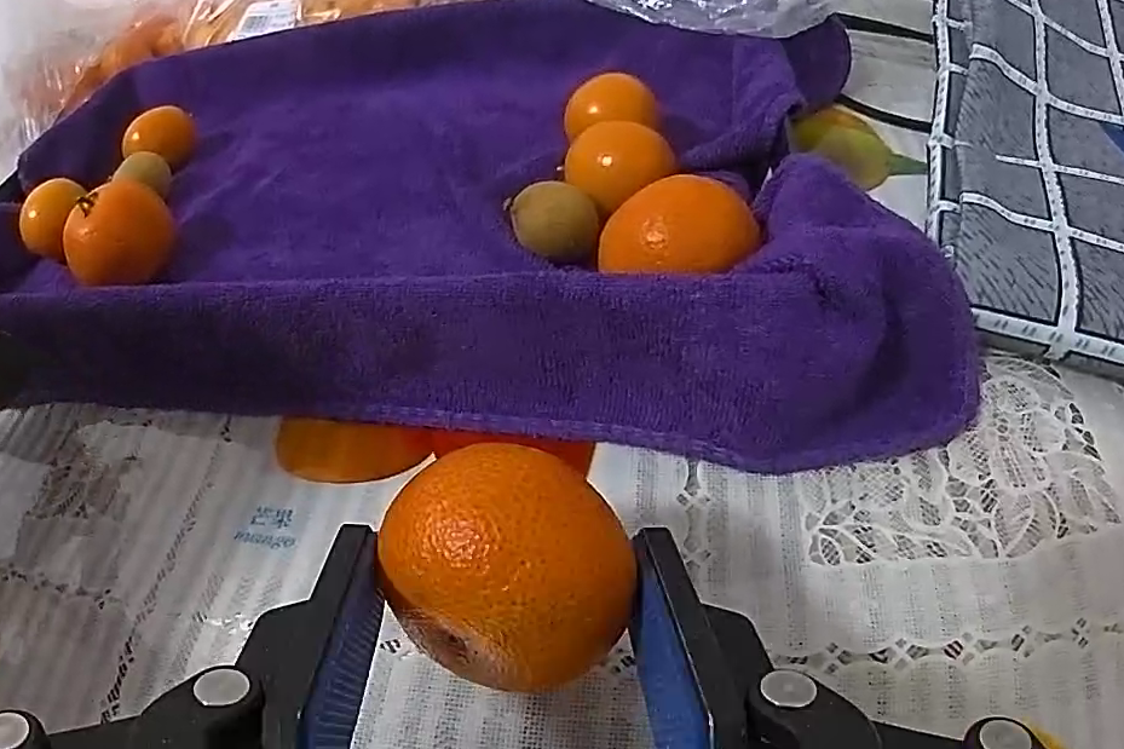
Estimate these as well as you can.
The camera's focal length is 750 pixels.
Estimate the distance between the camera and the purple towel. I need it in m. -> 0.247 m
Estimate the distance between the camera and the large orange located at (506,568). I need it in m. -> 0.101 m
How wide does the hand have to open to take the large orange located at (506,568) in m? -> 0.039 m
